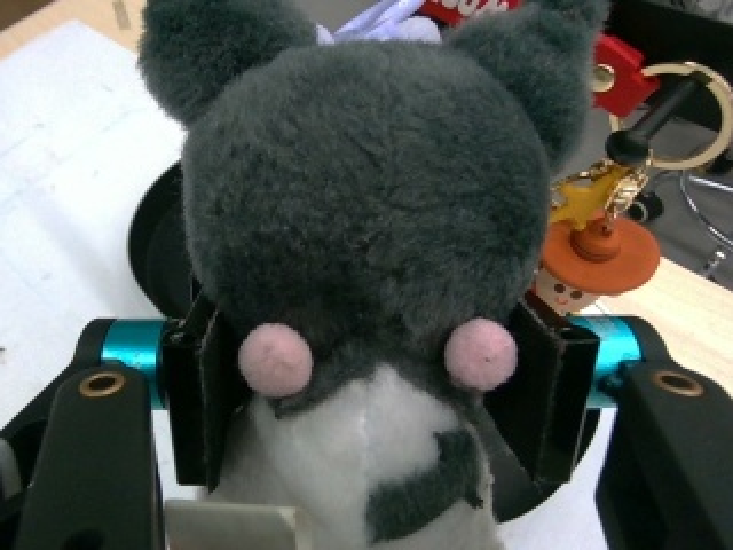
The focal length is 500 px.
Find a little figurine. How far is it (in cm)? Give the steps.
Position in the image: (601, 260)
Opposite edges: (591, 221), (599, 297)
Size in pixels = √((599 - 591)² + (297 - 221)²) = 76 px
True size ≈ 2.6 cm
Distance = focal length × true size / size in pixels = 500 × 2.6 / 76 = 17.1 cm
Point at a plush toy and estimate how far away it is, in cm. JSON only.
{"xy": [379, 150], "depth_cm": 6.7}
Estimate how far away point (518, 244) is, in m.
0.073
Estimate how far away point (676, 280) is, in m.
0.319
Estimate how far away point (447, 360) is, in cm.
7.4
